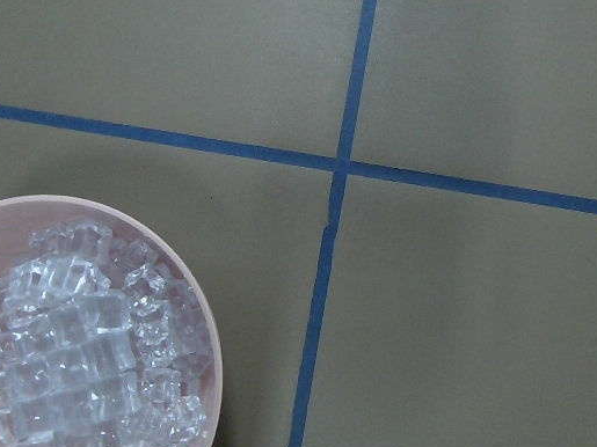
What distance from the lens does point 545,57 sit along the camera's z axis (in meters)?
0.387

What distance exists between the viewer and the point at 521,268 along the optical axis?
1.239 ft

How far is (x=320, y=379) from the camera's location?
1.248ft

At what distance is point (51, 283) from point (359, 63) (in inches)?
10.17

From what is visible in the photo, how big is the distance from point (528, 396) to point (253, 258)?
216mm

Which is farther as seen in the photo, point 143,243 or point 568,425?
point 568,425

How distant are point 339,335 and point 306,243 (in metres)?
0.069

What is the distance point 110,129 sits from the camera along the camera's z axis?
1.321ft

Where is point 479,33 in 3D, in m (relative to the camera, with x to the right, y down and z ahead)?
(0.135, -0.142, 0.391)

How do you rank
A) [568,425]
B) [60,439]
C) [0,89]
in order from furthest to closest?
[0,89]
[568,425]
[60,439]

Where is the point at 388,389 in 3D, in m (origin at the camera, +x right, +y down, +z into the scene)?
(0.064, 0.117, 0.377)

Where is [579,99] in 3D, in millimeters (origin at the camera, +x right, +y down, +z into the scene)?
(206, -91, 383)

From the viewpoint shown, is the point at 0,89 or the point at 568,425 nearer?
the point at 568,425

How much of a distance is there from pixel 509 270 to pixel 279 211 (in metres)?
0.170

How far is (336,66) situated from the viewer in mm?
396

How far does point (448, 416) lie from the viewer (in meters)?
0.374

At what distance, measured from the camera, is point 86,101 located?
1.331 ft

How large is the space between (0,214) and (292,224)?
18.3 cm

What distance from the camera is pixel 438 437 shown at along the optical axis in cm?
37.3

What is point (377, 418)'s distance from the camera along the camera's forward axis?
1.234 ft

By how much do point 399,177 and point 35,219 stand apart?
0.789 ft

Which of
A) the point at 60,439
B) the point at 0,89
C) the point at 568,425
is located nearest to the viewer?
the point at 60,439

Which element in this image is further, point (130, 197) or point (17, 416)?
point (130, 197)
